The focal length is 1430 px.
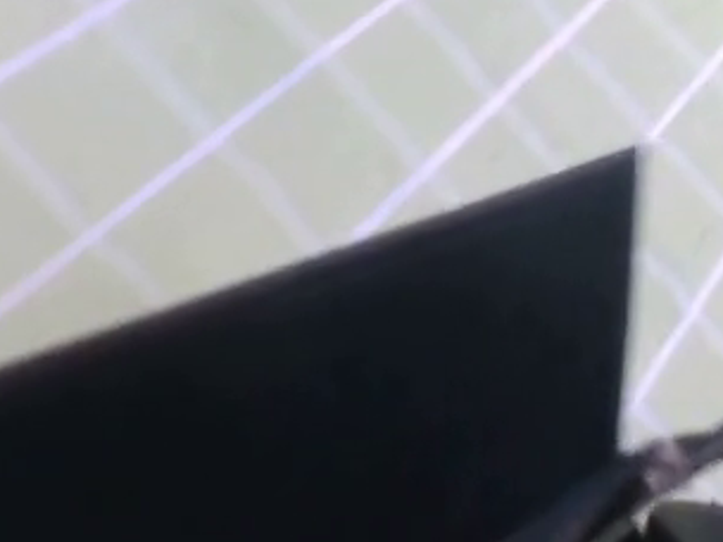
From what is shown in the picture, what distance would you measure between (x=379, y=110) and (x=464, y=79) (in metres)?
0.038

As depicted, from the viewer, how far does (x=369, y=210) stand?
35.4 cm

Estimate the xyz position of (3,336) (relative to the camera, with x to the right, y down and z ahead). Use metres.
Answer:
(-0.069, 0.013, 0.273)

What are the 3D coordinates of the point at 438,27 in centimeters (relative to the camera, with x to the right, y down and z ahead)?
(2.1, -6.8, 40.8)

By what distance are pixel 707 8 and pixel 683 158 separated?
7.8 centimetres

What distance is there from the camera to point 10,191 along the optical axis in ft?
0.952

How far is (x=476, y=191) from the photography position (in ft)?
1.251

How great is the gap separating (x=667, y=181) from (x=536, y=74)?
0.166 ft

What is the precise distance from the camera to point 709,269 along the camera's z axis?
42.4 cm

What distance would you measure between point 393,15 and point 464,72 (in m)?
0.026

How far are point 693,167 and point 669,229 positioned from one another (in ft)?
0.105

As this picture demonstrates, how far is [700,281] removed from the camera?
419mm

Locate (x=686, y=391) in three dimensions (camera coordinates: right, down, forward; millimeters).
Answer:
(85, 32, 391)

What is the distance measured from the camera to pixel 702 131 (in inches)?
18.10

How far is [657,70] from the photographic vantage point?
0.462 metres

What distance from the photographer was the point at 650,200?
0.425m

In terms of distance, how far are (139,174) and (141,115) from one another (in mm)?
17

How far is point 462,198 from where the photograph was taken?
37.6 cm
